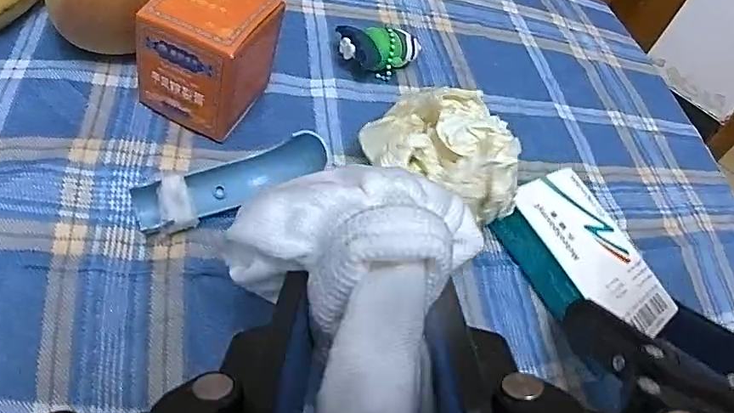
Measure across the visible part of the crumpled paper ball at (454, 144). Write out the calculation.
Real span ~ 5.9 cm
Edges: (391, 108), (516, 179)
Span in the image = sqrt((516 - 391)**2 + (179 - 108)**2) = 144 px
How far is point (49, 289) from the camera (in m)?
0.146
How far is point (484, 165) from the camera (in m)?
0.188
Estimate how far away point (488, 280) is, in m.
0.207
